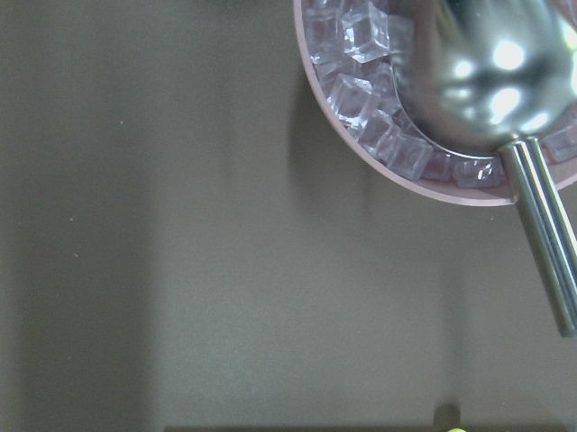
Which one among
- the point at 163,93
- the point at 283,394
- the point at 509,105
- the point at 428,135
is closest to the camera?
the point at 509,105

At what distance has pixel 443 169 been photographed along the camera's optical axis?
0.788 feet

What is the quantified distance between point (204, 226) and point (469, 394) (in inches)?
9.69

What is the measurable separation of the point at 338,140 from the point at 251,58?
0.273 ft

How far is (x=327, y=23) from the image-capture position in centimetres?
23.3

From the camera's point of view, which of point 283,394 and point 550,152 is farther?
point 283,394

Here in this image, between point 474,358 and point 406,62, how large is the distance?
0.236 metres

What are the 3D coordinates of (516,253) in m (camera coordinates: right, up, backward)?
(0.175, -0.030, -0.323)

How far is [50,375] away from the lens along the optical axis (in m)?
0.296

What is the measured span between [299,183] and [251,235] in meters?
0.051

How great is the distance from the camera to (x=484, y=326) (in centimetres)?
32.6

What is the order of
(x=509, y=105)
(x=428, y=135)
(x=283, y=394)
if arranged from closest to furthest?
(x=509, y=105), (x=428, y=135), (x=283, y=394)

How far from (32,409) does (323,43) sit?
0.317 meters

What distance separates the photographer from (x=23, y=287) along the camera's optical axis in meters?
0.288

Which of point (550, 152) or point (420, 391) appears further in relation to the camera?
point (420, 391)

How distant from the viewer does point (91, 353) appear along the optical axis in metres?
0.297

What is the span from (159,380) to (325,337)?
0.413 ft

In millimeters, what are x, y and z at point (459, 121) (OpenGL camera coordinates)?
(86, 47, -211)

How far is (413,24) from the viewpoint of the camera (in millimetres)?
224

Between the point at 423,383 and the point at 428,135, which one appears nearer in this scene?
the point at 428,135

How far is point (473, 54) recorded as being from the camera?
0.669 feet

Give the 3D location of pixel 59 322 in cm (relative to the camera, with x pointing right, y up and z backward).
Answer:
(-16.2, -7.6, -29.3)

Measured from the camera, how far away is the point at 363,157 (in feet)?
0.676
